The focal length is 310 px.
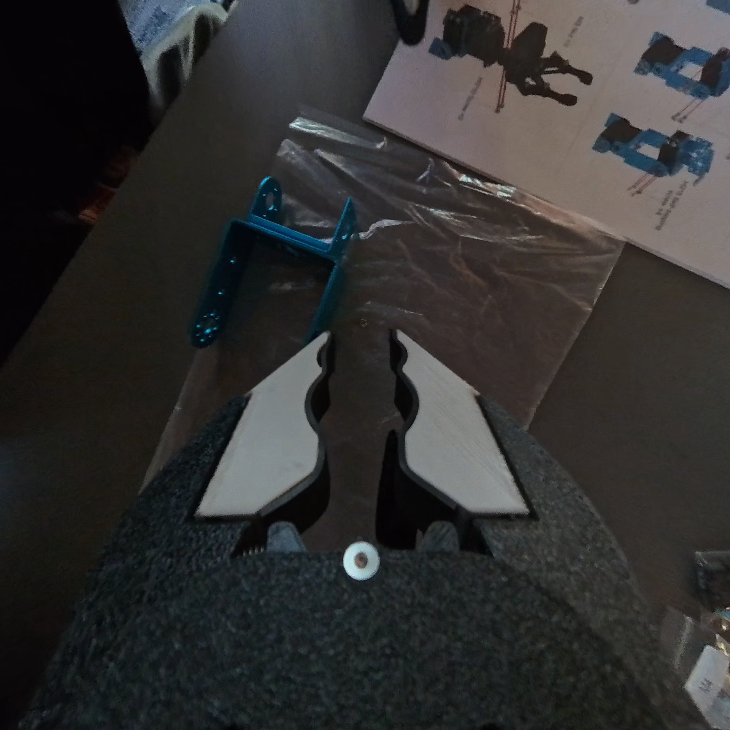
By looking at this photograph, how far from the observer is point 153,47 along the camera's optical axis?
290 mm

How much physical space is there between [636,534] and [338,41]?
0.295 metres

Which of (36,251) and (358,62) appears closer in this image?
(358,62)

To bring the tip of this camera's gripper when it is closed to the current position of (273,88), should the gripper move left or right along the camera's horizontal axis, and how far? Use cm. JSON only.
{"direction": "left", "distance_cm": 4.8}

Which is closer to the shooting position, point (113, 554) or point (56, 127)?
point (113, 554)

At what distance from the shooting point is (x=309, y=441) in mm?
79

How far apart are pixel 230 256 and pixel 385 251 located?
0.078m

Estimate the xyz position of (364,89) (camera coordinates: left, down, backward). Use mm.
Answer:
(0, -142, -159)

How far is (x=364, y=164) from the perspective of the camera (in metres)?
0.160

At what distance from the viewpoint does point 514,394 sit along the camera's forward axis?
0.158 meters

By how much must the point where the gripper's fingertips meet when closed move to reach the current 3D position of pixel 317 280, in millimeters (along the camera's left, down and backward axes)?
(24, -30, -12)

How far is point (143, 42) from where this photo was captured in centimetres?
31.0

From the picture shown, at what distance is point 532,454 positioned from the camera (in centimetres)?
7.5

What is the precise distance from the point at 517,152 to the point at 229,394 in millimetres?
196

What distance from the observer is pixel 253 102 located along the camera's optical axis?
0.163m

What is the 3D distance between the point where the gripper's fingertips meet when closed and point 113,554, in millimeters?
117

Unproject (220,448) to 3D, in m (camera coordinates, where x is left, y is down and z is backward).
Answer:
(0.036, 0.021, -0.077)

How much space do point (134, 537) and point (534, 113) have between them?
224 mm

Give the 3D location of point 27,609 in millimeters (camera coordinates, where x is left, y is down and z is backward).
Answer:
(203, 147, -184)

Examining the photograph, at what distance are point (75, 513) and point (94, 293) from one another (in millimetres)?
129

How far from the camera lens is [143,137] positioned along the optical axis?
0.303m

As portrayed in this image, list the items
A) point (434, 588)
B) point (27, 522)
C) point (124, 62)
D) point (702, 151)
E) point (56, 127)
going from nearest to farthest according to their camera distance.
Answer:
point (434, 588), point (702, 151), point (27, 522), point (56, 127), point (124, 62)

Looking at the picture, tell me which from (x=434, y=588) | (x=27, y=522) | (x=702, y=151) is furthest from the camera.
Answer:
(x=27, y=522)

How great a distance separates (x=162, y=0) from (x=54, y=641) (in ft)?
4.841

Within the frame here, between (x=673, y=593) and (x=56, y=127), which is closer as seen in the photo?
(x=673, y=593)

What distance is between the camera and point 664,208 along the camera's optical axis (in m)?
0.149

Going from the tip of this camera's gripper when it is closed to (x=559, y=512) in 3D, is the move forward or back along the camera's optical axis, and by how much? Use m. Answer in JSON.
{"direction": "back", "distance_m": 0.090}
